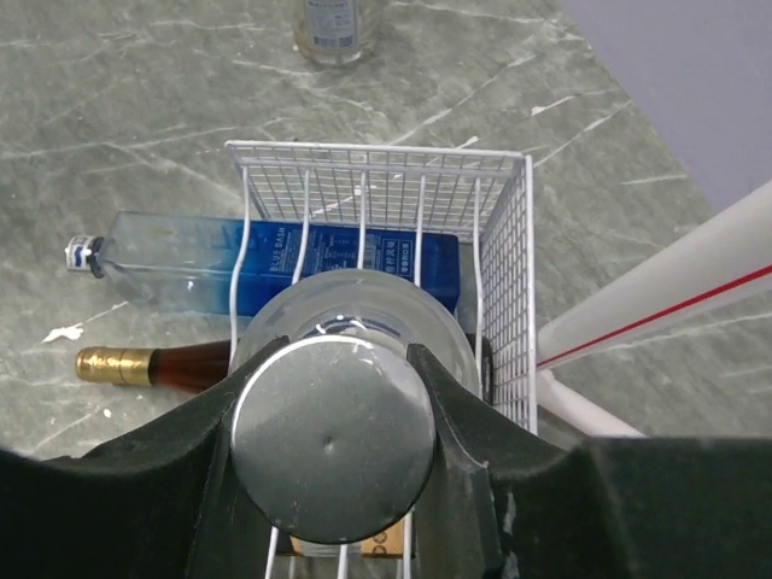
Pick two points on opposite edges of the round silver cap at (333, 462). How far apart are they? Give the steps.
Physical size ≈ 3.5 cm
Endpoints: (333, 335), (333, 543)
Size in pixels = 543 - 335 = 208 px
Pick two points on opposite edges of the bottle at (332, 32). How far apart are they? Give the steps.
Physical size ≈ 8.4 cm
Endpoints: (293, 32), (379, 32)
Size in pixels = 379 - 293 = 86 px
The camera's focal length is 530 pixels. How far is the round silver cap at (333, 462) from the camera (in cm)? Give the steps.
Distance from the camera = focal length × physical size / size in pixels = 530 × 3.5 / 208 = 8.9 cm
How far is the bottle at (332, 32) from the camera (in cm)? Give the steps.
Distance from the camera = focal length × physical size / size in pixels = 530 × 8.4 / 86 = 51.8 cm
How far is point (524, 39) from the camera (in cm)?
54.2
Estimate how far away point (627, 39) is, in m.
0.498
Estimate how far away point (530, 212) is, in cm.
32.3
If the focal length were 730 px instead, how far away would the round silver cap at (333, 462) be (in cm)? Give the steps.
Distance from the camera = focal length × physical size / size in pixels = 730 × 3.5 / 208 = 12.3 cm
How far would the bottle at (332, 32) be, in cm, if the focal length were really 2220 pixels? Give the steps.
Distance from the camera = focal length × physical size / size in pixels = 2220 × 8.4 / 86 = 216.8 cm
